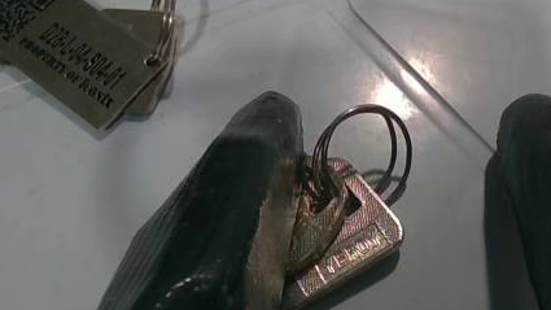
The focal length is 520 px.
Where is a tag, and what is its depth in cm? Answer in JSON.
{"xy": [46, 29], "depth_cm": 11.7}
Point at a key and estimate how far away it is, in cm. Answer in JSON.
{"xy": [371, 236], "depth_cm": 8.9}
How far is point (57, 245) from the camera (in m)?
0.093
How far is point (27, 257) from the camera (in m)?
0.092
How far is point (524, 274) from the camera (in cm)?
9.2
